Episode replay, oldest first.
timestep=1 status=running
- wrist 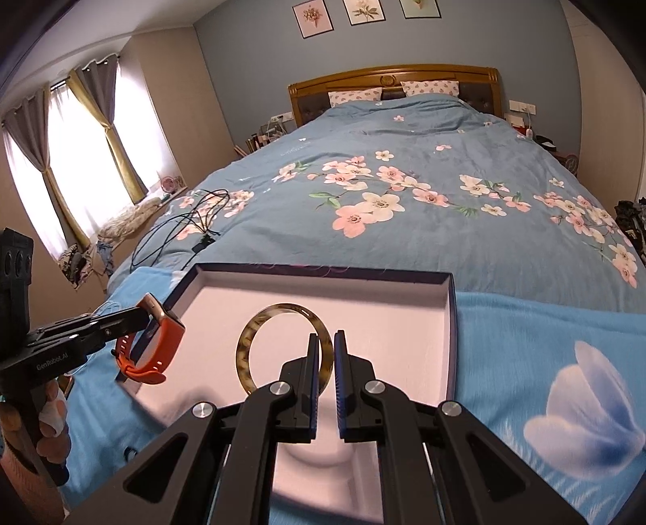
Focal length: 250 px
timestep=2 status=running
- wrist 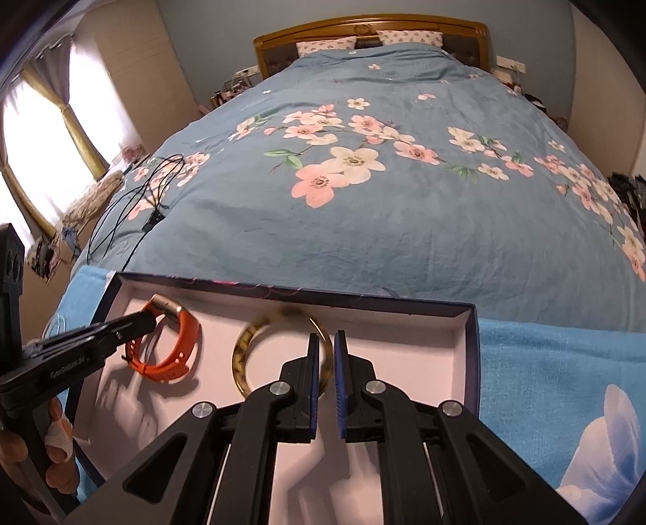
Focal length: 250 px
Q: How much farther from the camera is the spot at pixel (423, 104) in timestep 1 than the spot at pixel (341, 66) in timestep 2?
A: 26.5 centimetres
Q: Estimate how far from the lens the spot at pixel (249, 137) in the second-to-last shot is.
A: 234.3 centimetres
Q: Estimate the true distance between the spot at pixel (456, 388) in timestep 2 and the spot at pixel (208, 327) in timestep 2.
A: 16.4 centimetres
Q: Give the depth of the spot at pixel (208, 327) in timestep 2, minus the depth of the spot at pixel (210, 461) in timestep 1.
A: 11.6 centimetres
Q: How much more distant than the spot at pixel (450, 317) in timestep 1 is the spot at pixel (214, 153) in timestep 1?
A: 208.5 centimetres
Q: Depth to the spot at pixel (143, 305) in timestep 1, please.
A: 14.1 centimetres
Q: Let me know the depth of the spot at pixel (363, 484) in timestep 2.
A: 9.3 centimetres
